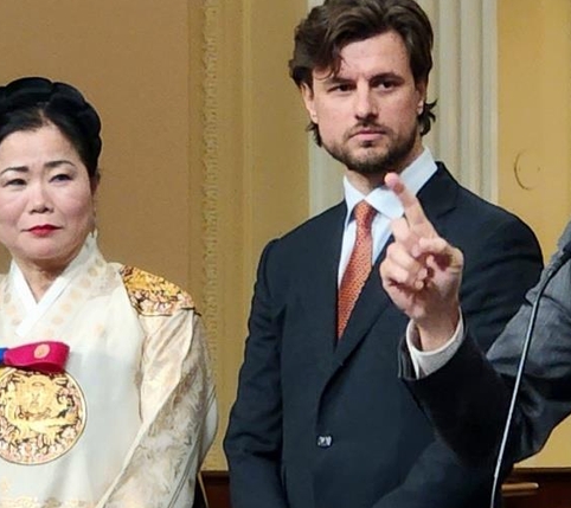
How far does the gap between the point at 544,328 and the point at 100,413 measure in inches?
36.9

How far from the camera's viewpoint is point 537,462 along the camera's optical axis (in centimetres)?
1355

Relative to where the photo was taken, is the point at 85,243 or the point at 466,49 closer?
the point at 85,243

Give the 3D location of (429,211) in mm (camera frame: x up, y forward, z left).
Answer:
(60, 5612, -204)

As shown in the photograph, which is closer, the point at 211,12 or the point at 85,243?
the point at 85,243

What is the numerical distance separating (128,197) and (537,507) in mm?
3207

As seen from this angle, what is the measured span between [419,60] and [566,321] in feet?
4.21

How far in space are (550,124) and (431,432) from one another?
9340mm

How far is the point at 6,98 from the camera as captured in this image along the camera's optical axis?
17.7ft

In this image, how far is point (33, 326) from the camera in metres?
5.33

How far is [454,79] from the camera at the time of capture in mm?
12115

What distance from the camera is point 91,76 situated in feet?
34.6

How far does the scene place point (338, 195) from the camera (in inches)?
453

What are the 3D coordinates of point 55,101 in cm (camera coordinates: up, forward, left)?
(21, 538, 31)

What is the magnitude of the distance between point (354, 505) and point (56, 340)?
19.1 inches

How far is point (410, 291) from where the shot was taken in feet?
12.9

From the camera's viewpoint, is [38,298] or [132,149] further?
[132,149]

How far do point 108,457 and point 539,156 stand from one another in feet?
30.8

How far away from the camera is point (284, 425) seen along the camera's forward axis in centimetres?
564

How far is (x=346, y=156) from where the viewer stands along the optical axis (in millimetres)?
5625

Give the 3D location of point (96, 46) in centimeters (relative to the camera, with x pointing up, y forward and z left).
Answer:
(55, 1054, 50)
